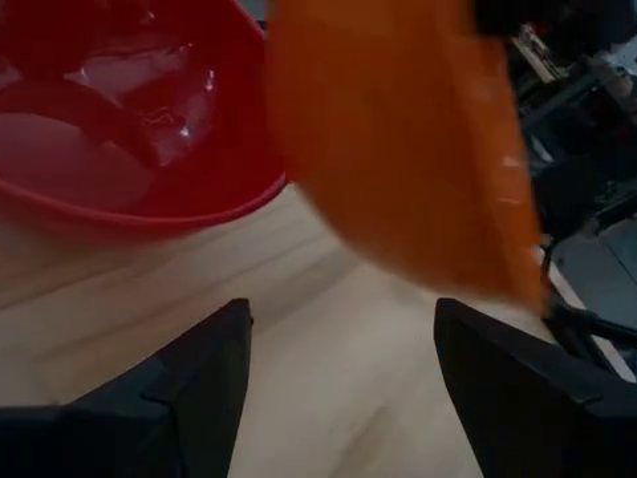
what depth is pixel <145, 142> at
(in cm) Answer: The camera sees pixel <145, 142> at a depth of 32.7 cm.
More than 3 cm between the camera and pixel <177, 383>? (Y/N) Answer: Y
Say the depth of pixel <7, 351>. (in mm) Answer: The distance from the camera to pixel <7, 351> is 230 mm.
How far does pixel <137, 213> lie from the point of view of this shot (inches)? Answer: Seen from the camera, pixel <137, 213> lies at a depth of 12.1 in.
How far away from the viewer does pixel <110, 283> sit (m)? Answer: Along the camera's viewing axis, pixel <110, 283> is 0.283 m out.
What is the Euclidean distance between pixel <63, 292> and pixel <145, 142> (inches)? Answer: distance from pixel <63, 292> to pixel <145, 142> is roughly 5.0 in
